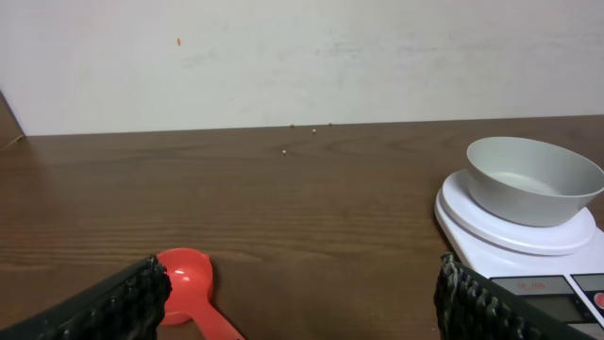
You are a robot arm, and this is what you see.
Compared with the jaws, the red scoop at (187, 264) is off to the left.
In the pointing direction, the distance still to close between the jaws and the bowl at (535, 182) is 9.3 in.
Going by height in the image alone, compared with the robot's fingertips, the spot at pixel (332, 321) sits lower.
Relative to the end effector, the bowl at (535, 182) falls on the right.
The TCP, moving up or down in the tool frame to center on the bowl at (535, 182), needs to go 3.7 in down.
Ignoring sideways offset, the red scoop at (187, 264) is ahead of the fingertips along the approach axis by 5.7 in.
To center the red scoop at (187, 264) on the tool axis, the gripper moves 4.3 in left and 5.2 in down.
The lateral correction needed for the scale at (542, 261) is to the right.
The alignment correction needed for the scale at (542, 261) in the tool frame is 8.5 in right and 4.9 in down.
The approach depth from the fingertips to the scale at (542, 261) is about 5.6 in.
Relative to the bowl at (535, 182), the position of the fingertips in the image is lower.
